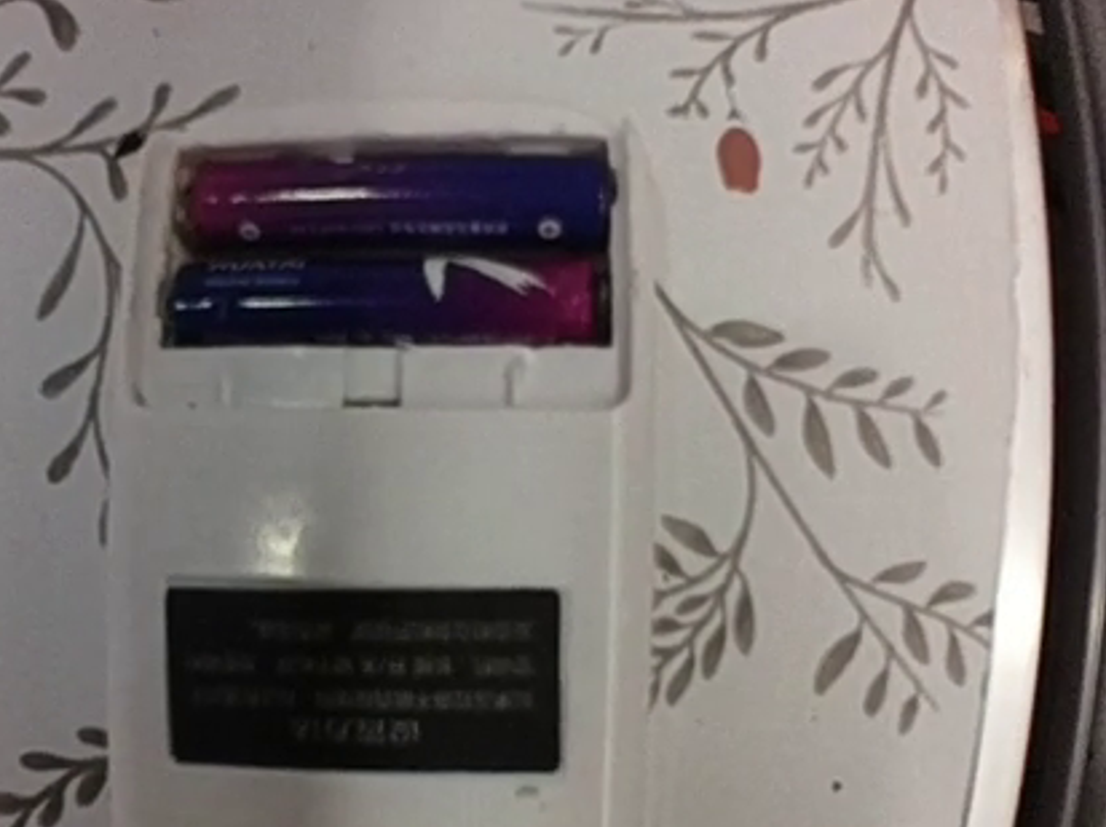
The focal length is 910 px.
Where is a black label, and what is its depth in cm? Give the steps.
Location: (346, 681)
Opposite edges: (170, 681), (558, 681)
Span in pixels = 558 - 170 = 388 px
Physical span: about 3.6 cm
Depth = focal length * physical span / span in pixels = 910 * 3.6 / 388 = 8.4 cm
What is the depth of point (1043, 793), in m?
0.102
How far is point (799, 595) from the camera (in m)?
0.097
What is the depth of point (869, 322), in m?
0.098
